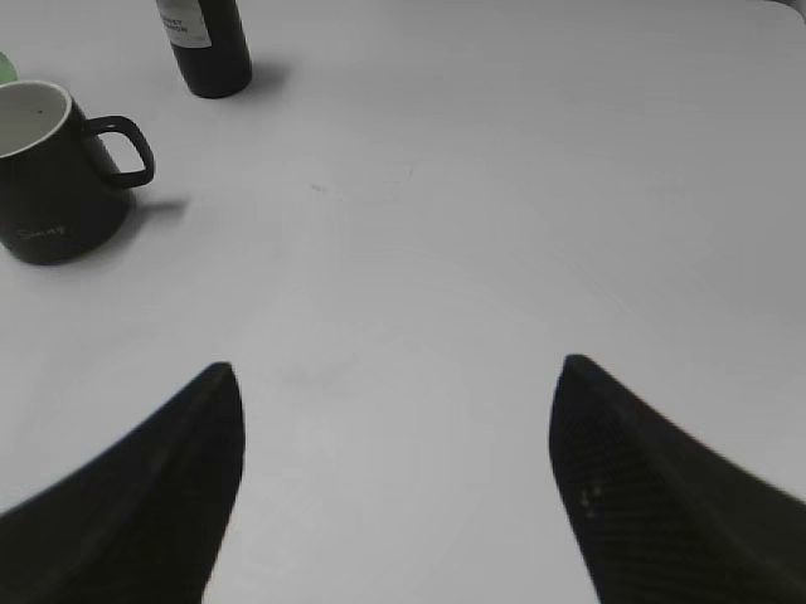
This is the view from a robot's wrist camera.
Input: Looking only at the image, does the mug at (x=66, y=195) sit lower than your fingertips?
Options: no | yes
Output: no
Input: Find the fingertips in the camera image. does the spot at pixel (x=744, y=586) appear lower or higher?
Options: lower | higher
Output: lower
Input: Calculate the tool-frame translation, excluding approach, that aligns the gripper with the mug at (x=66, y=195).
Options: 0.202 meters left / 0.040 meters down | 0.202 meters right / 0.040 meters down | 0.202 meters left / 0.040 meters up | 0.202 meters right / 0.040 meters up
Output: 0.202 meters left / 0.040 meters down
